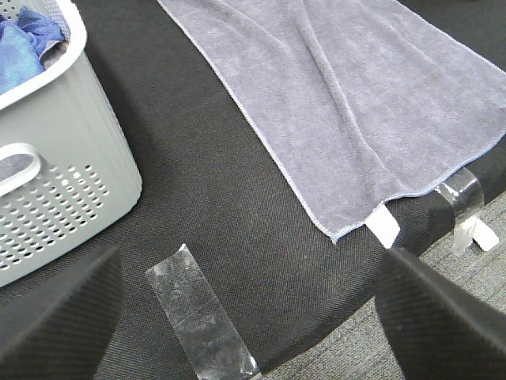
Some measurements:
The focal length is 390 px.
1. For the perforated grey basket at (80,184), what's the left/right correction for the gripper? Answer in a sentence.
The lateral move that lines the hand up with the perforated grey basket at (80,184) is 13.5 centimeters to the left.
